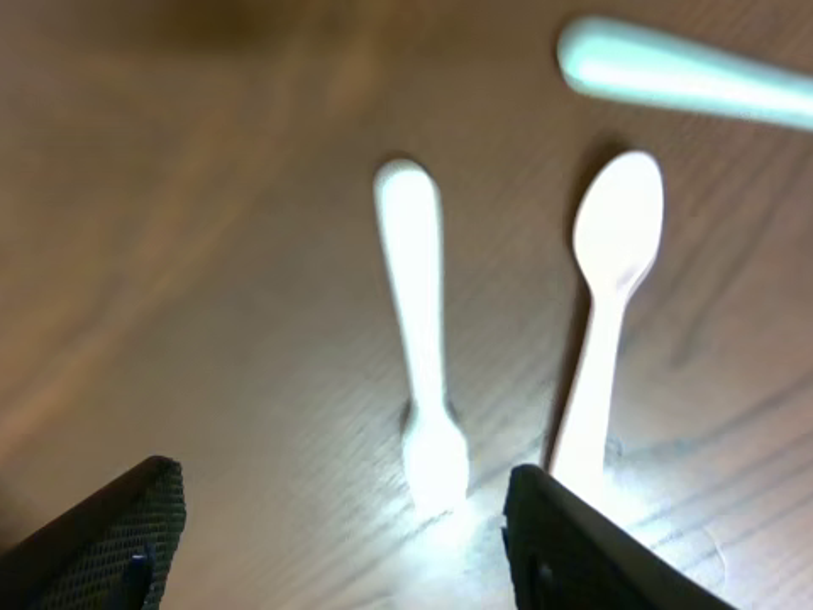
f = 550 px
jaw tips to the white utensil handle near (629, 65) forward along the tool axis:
14.9 cm
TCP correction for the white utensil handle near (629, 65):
Right 10.6 cm, up 6.7 cm
